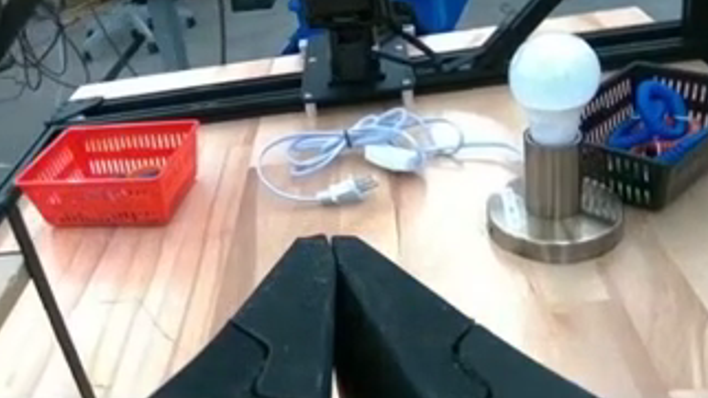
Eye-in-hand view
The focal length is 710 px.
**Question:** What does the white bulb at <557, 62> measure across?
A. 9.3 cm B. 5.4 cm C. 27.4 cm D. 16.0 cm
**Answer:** B

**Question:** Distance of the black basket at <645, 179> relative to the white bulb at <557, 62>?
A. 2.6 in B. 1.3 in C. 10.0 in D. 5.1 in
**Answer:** D

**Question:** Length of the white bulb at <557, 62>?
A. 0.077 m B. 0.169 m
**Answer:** A

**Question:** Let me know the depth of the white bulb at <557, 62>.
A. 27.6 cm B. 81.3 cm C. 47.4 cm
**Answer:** C

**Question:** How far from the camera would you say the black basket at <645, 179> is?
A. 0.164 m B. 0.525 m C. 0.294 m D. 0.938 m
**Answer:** B

